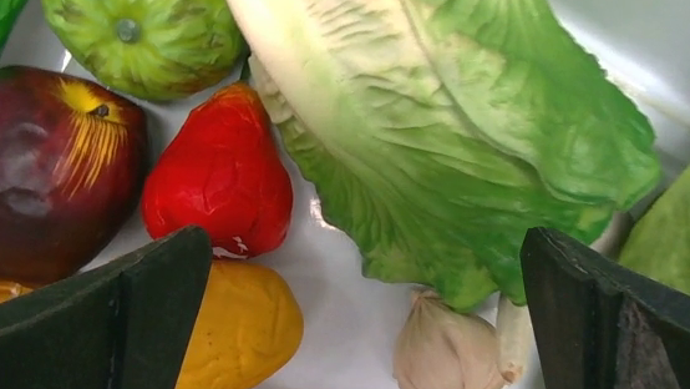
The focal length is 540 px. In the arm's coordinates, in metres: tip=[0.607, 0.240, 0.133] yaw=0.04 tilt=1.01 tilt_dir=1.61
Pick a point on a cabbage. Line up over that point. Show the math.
Cabbage: at (465, 136)
Where the gripper would land: (367, 240)
Gap right in the picture ≈ 0.031 m
Gap up in the picture ≈ 0.031 m
Picture right, in the arm's axes = (cos(yaw), sin(yaw)) = (cos(0.04), sin(0.04)) = (0.999, 0.040)
Picture up, in the arm's axes = (-sin(yaw), cos(yaw)) = (-0.040, 0.999)
Move = gap right · picture right + gap up · picture up = 0.031 · (0.999, 0.040) + 0.031 · (-0.040, 0.999) = (0.030, 0.032) m
Goal = tip + move = (0.607, 0.240) + (0.030, 0.032) = (0.637, 0.272) m
Distance to move = √(0.030² + 0.032²) = 0.044 m
Already lined up (within 0.02 m)? 0.044 ≥ 0.02, so no
